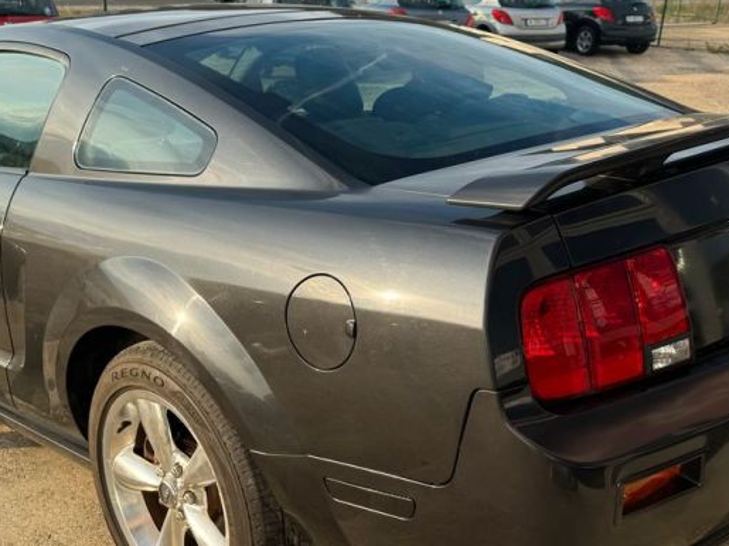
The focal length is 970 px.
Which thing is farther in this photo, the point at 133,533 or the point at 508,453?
the point at 133,533

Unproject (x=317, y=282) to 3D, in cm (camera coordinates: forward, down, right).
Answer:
(202, 2, -10)

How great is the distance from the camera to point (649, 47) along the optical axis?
22.7 meters

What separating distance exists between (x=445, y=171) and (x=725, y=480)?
0.91 m

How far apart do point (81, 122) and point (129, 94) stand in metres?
0.20

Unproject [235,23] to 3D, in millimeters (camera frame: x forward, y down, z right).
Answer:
(3057, -787, -406)

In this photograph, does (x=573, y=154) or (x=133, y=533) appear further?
(x=133, y=533)

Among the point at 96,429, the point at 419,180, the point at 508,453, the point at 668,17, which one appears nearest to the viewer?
the point at 508,453

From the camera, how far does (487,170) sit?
2.23 meters

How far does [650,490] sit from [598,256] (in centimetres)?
47

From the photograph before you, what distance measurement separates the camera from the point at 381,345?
1.91 meters

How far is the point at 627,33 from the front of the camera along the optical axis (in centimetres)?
2027

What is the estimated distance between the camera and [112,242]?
96.4 inches

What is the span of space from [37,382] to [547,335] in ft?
5.38

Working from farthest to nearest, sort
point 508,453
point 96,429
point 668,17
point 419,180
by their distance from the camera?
point 668,17, point 96,429, point 419,180, point 508,453

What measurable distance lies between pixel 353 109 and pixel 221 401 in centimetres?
87

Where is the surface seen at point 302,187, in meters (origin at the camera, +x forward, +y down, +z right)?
(2.22, -0.20, -0.14)

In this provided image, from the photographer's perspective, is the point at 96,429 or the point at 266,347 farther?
the point at 96,429

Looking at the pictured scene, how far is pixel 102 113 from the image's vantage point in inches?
107

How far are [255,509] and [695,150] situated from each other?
128cm

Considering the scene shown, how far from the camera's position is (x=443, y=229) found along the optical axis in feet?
6.27

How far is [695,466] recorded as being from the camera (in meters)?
1.94

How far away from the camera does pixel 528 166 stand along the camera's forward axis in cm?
211
